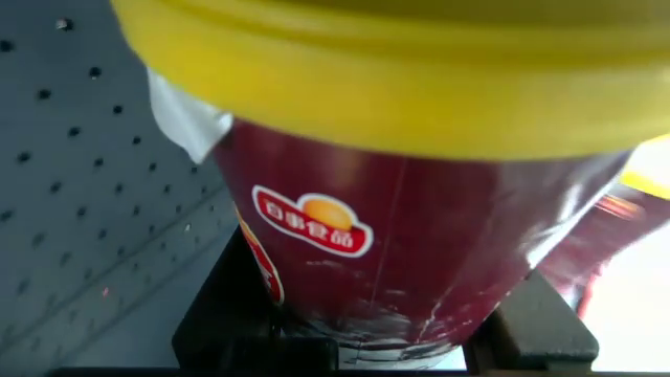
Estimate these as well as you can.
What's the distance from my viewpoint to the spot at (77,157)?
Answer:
Approx. 19.9 centimeters
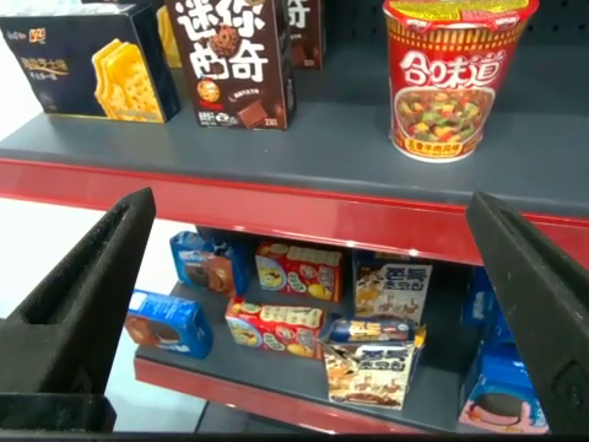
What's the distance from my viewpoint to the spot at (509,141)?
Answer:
Approx. 33.8 centimeters
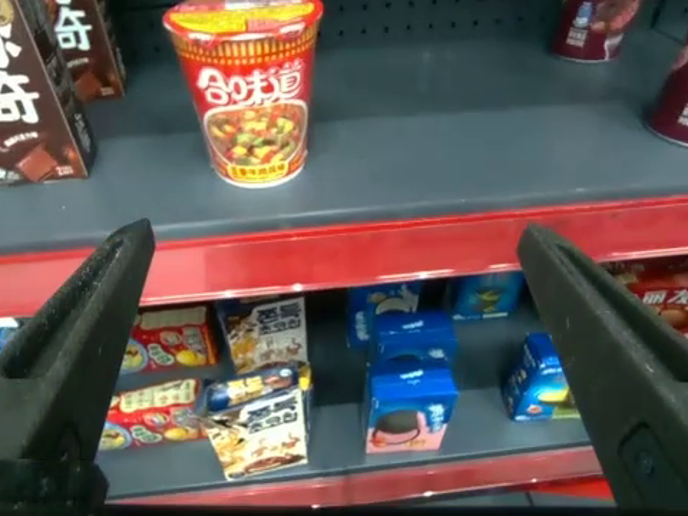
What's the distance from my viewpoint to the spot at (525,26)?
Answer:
Approx. 55.1 centimeters
